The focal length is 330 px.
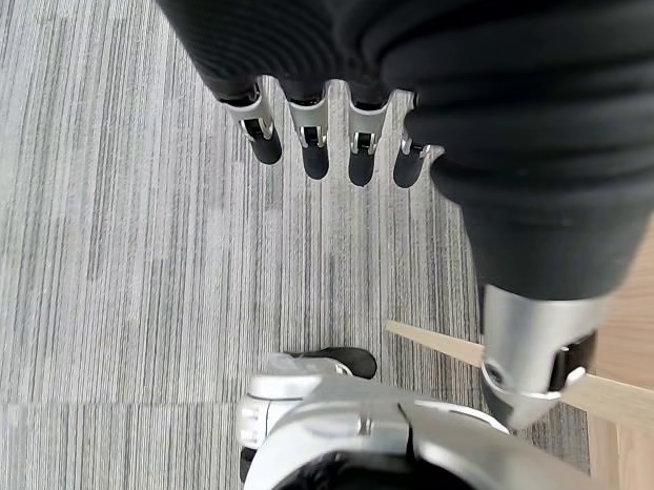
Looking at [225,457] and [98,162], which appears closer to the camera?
[225,457]

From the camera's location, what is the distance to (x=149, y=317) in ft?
1.944

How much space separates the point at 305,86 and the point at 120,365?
2.069ft

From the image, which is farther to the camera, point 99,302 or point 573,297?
point 99,302

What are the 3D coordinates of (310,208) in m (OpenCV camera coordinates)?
(-0.031, -0.069, 0.638)

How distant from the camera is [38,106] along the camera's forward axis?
652mm

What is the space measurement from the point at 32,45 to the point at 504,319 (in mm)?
953

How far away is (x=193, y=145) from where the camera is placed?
2.140 feet

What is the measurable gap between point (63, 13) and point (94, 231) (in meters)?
0.457

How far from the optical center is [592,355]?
0.226 feet

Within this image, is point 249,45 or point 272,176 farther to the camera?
point 272,176

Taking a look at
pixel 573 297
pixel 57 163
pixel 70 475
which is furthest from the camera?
pixel 57 163

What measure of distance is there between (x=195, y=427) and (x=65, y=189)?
0.491m

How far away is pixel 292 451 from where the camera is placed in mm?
117

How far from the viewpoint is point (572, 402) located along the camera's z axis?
17.2 cm

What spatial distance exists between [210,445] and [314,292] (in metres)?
0.317

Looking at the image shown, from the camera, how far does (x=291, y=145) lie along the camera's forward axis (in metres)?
0.659

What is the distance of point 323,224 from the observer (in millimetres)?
633

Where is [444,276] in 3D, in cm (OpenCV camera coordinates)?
(22.7, 6.0, 62.4)

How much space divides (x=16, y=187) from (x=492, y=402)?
827 millimetres

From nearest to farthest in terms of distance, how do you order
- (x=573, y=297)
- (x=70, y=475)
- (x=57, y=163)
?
(x=573, y=297) → (x=70, y=475) → (x=57, y=163)

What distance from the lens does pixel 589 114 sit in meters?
0.045

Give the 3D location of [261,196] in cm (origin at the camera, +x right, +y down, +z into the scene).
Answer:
(-12.5, -9.3, 63.9)
